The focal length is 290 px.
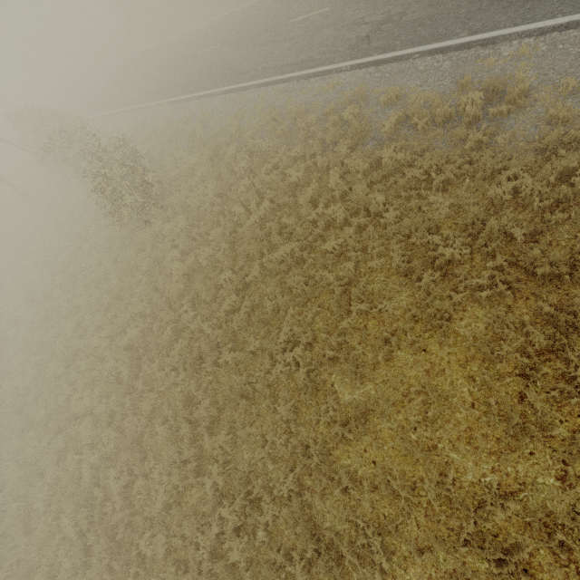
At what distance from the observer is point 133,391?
9.62 meters

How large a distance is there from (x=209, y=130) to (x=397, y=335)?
1309 centimetres

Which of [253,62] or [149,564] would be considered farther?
[253,62]

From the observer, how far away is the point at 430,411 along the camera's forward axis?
222 inches

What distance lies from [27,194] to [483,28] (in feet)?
102

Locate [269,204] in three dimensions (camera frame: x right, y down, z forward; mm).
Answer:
(-684, -2875, 9734)

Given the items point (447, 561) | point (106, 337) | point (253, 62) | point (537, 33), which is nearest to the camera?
point (447, 561)

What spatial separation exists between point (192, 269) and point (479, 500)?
1004cm

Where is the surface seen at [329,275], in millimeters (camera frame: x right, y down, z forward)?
(1016, -385, 7473)

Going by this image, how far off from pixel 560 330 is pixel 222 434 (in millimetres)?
7256

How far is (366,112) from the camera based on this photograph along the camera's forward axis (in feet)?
31.1

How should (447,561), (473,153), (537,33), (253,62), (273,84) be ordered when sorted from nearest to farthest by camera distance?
1. (447,561)
2. (473,153)
3. (537,33)
4. (273,84)
5. (253,62)

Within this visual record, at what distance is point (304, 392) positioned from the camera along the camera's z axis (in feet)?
22.6

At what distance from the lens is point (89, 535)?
7953 millimetres

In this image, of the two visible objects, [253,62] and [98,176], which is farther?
[253,62]

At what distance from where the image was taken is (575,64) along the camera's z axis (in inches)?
270

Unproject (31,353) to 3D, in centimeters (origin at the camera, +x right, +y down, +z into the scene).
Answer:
(-1194, 295, 1338)

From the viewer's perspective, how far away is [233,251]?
10219 mm

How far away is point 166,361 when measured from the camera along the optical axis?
9.12 metres

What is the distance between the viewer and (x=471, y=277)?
248 inches

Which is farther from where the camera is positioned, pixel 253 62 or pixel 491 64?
pixel 253 62

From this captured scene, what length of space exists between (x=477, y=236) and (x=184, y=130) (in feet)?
49.6
